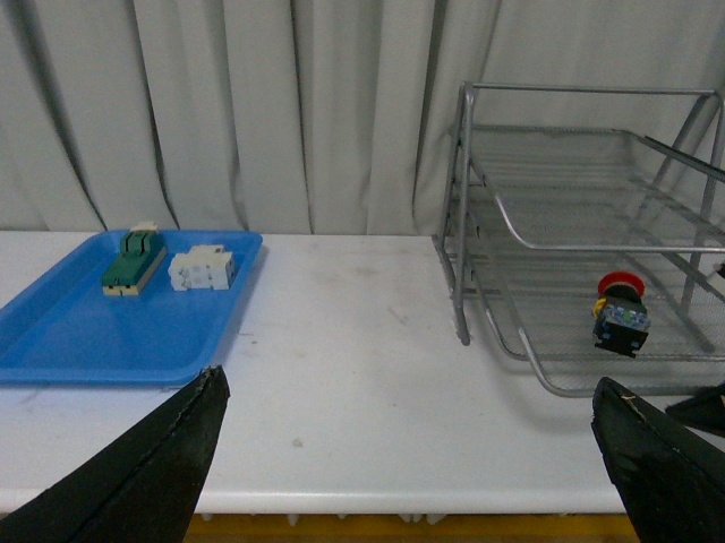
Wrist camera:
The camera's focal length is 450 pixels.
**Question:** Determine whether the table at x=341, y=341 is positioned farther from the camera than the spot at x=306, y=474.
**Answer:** yep

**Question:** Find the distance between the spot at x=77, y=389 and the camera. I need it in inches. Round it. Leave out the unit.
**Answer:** 18

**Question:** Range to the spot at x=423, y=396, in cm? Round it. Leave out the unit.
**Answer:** 45

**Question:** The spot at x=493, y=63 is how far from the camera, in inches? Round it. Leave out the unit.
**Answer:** 24

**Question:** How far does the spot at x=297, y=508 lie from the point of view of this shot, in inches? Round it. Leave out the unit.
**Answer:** 14

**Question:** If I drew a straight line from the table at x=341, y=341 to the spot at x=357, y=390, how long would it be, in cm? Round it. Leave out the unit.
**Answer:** 8

